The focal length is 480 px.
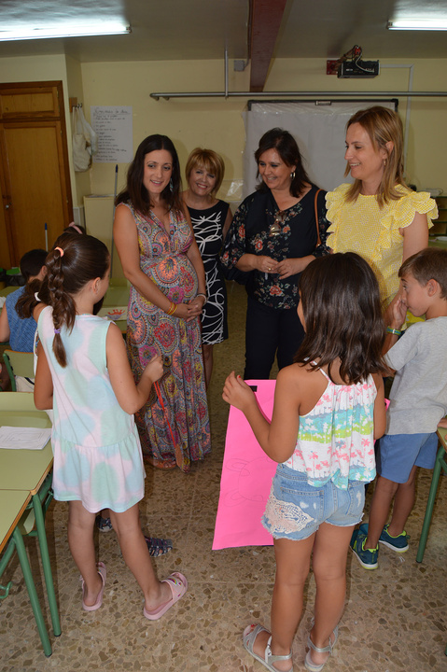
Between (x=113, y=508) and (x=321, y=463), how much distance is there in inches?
26.3

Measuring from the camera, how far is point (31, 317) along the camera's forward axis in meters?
2.03

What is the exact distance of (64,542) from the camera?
1.94 meters

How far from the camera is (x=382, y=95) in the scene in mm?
5391

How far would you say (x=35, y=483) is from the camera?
1.26 m

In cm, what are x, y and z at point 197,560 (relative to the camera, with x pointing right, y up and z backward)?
(-10, -87, -185)

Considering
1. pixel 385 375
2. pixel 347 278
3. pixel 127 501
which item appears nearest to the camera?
pixel 347 278

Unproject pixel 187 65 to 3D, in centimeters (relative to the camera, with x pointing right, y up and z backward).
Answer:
(-42, 310, -545)

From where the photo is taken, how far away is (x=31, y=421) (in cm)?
157

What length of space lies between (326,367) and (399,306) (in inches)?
23.6

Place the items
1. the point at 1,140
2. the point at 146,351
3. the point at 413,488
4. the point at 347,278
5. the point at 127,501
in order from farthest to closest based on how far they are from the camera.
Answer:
the point at 1,140 > the point at 146,351 > the point at 413,488 > the point at 127,501 > the point at 347,278

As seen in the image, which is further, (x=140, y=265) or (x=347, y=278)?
(x=140, y=265)

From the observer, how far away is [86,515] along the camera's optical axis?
1433 mm

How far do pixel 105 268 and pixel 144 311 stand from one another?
781mm

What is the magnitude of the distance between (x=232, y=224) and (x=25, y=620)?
1.76m

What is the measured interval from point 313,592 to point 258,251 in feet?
4.55

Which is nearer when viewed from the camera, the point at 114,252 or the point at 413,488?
the point at 413,488

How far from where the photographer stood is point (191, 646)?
1507 millimetres

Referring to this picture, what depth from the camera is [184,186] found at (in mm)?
6062

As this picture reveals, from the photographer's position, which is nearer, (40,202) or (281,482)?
(281,482)

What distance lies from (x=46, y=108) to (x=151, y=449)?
179 inches

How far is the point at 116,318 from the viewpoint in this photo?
256 cm

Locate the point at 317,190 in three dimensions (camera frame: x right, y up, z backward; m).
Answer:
(0.41, 0.64, -2.09)
